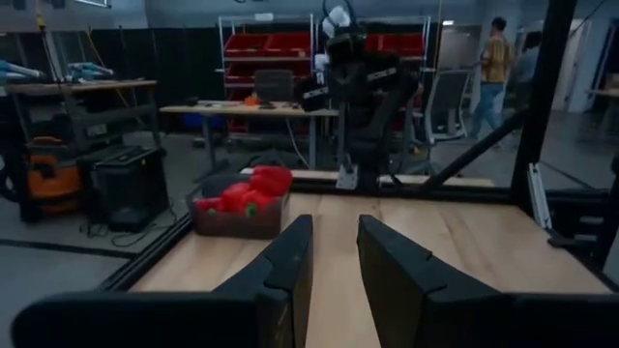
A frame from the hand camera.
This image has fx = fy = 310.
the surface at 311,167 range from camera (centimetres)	318.7
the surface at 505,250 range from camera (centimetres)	56.6
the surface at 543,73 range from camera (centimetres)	64.3
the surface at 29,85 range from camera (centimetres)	290.1
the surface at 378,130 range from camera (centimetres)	70.8
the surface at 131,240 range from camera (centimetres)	215.5
